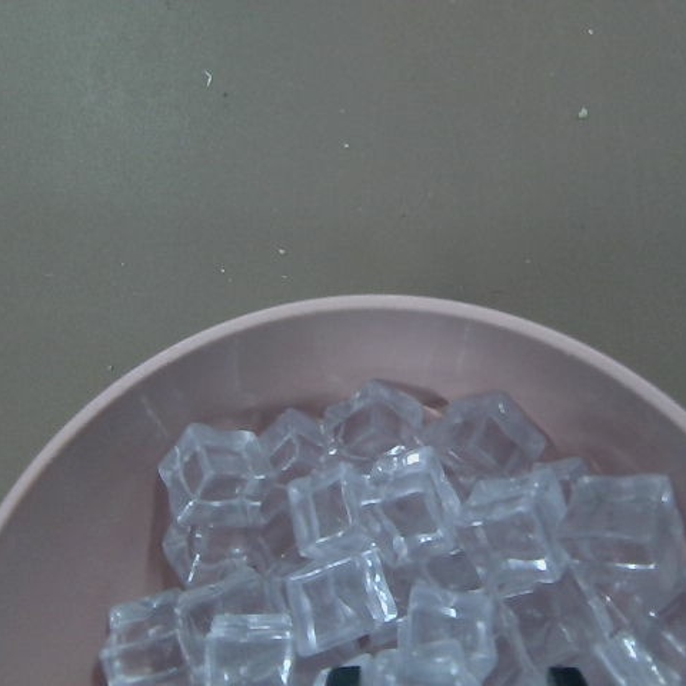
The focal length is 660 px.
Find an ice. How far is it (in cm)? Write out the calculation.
Location: (339, 596)
Endpoints: (292, 615), (386, 583)
Apparent size = sqrt((386 - 292)**2 + (615 - 583)**2) = 99 px
Actual size ~ 2.7 cm
Distance from the camera = focal length * actual size / apparent size = 660 * 2.7 / 99 = 18.0 cm
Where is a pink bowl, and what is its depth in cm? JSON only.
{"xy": [69, 546], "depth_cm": 17.5}
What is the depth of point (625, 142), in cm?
25.0
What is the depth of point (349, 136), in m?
0.27
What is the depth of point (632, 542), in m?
0.17
